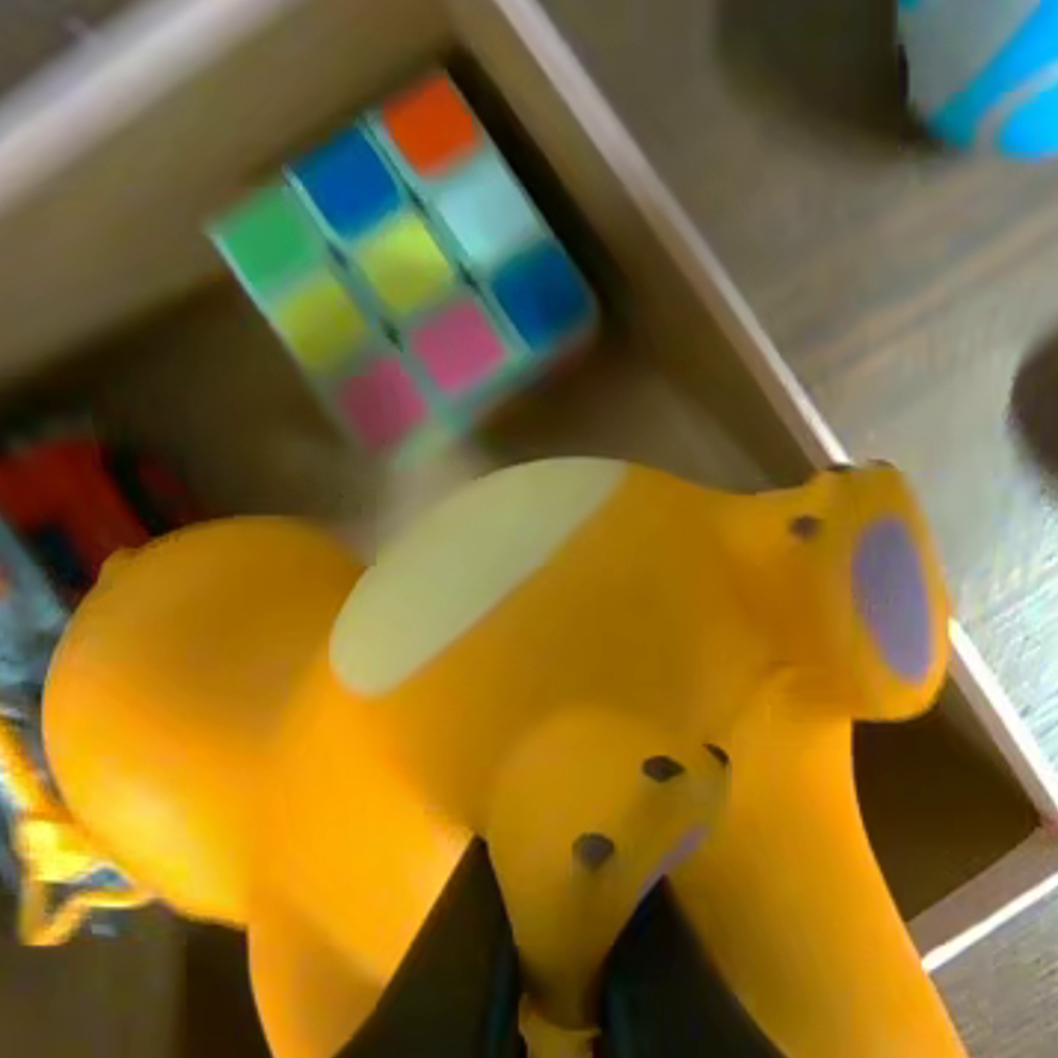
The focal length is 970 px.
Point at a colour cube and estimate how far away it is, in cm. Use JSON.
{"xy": [404, 268], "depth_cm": 18.7}
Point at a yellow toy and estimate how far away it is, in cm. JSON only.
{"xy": [576, 689], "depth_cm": 8.7}
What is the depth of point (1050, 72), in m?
0.194
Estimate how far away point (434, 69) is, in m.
0.192
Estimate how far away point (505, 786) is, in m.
0.079
